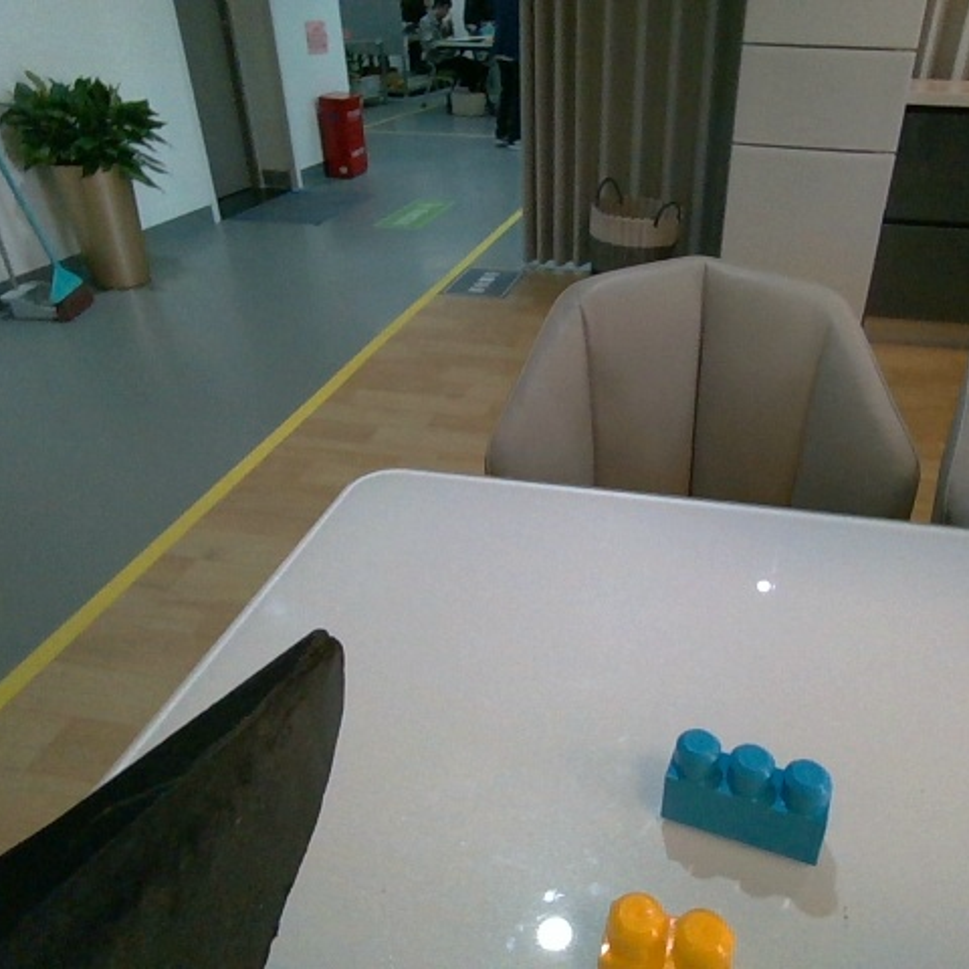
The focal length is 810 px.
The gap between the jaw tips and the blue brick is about 0.388 metres.
